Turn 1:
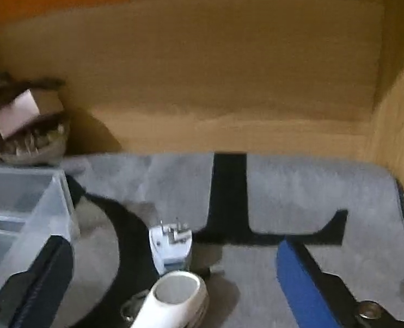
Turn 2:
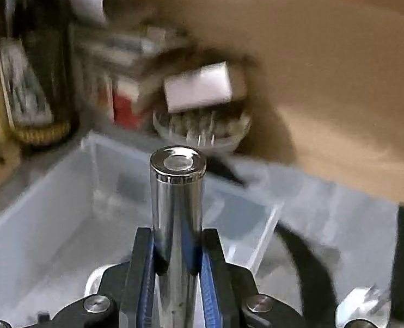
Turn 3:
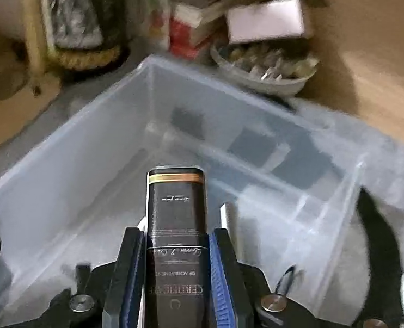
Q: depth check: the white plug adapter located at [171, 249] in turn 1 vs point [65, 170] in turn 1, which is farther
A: point [65, 170] in turn 1
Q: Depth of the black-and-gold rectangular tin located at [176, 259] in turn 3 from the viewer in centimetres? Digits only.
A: 11.5
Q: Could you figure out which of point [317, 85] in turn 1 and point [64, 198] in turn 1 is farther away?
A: point [317, 85] in turn 1
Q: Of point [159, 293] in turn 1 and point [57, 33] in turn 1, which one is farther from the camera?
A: point [57, 33] in turn 1
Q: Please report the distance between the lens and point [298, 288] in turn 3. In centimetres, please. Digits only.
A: 20.3
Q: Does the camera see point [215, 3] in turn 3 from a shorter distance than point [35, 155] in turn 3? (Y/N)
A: N
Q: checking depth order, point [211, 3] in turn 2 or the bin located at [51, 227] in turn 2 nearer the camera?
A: bin located at [51, 227] in turn 2
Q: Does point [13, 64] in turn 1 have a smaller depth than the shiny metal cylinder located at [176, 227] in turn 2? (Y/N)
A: N
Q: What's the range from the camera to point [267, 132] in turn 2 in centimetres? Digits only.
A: 41.0
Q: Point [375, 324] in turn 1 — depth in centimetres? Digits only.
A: 6.8
